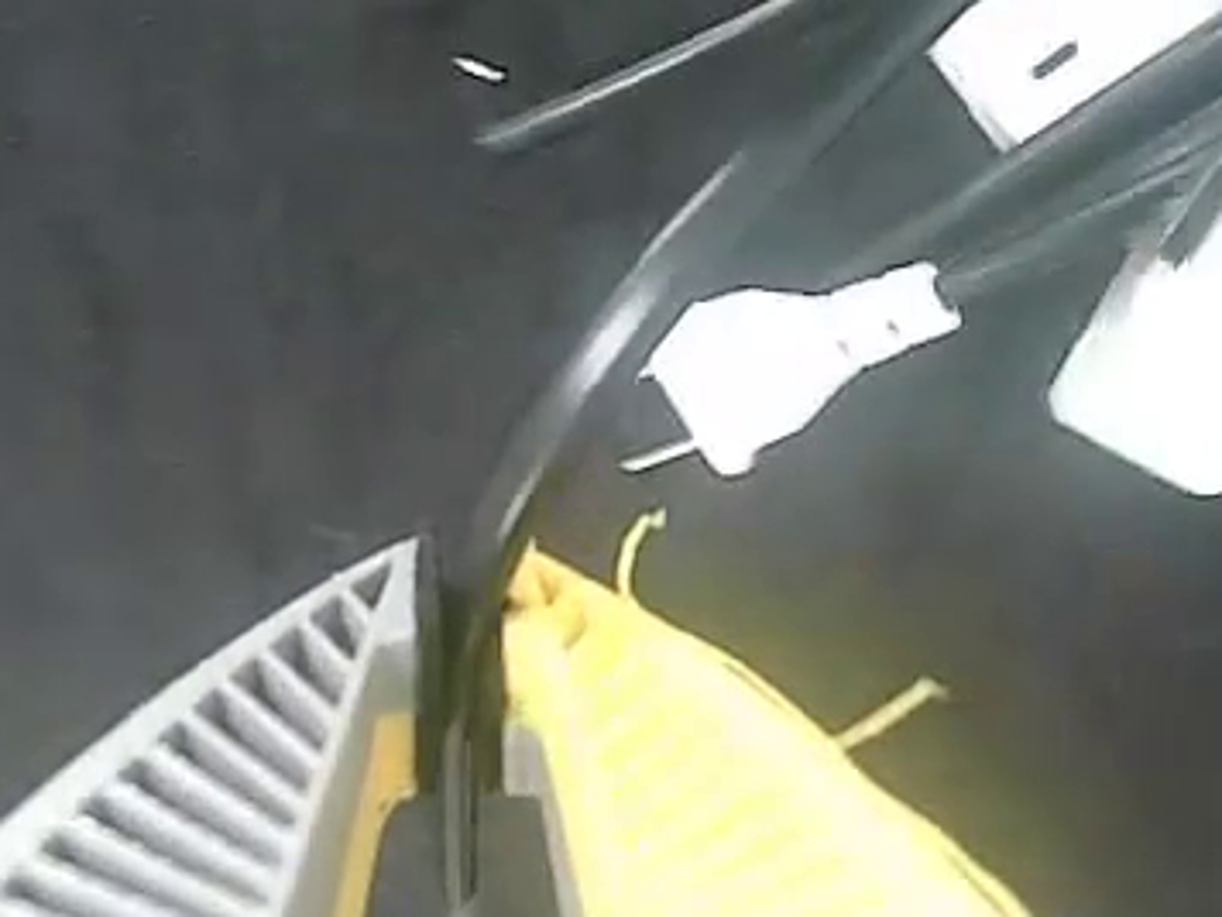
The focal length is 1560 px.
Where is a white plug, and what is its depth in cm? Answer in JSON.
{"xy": [784, 369], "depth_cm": 19.6}
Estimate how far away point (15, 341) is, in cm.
23.6
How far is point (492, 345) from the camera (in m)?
0.222
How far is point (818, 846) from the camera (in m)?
0.098
